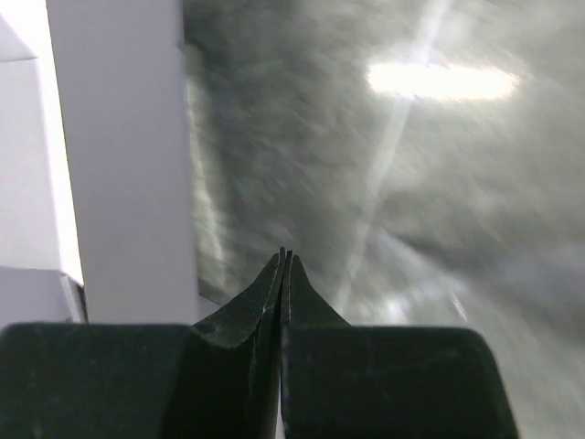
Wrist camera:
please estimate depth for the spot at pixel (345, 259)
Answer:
roughly 17.8 cm
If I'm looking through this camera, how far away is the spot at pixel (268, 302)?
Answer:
roughly 9.2 cm
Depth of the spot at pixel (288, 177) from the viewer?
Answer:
roughly 19.1 cm
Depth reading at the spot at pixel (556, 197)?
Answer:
roughly 11.0 cm
